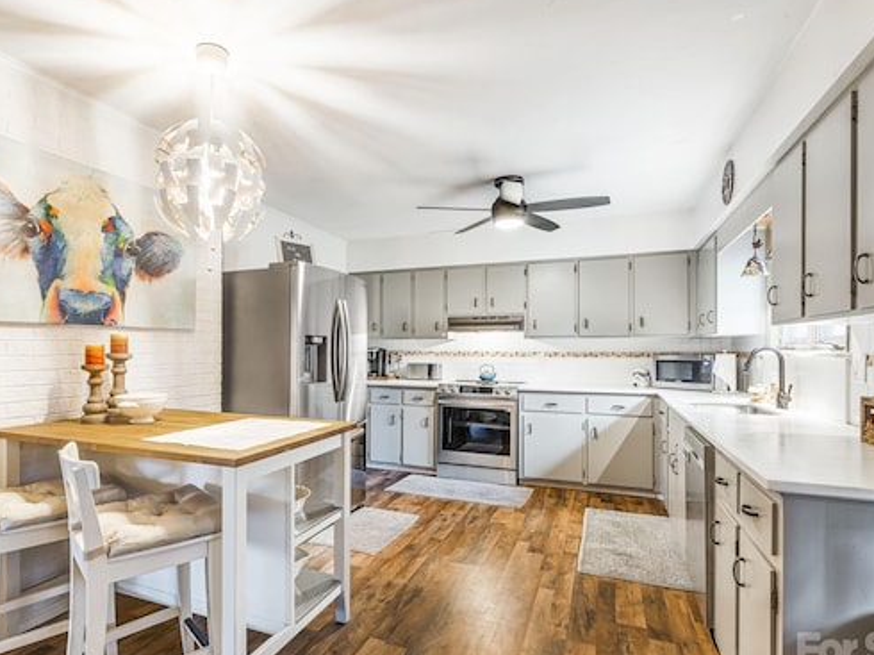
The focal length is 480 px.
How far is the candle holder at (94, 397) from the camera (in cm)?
223.9
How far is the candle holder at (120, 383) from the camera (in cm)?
233.2
